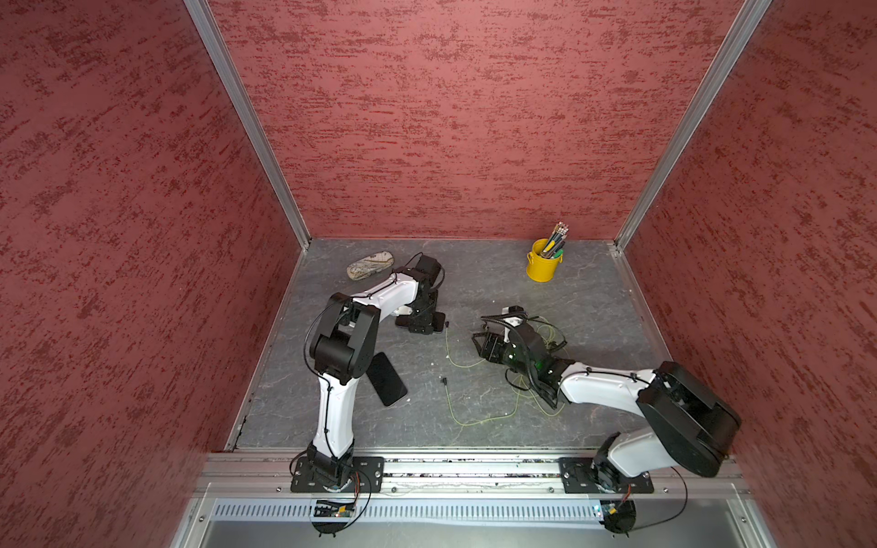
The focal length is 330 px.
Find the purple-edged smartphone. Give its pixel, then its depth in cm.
(392, 388), 91.3 cm
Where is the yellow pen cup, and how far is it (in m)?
(541, 269), 1.095 m
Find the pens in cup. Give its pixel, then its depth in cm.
(554, 247), 104.7 cm
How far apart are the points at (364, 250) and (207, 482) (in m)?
0.76
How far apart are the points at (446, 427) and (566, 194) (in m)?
0.81
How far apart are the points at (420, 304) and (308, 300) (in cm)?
44.0
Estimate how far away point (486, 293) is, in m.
1.09
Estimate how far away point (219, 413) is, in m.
0.81
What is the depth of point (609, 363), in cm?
94.1
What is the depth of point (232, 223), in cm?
85.9
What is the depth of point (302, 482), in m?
0.74
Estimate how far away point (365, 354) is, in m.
0.56
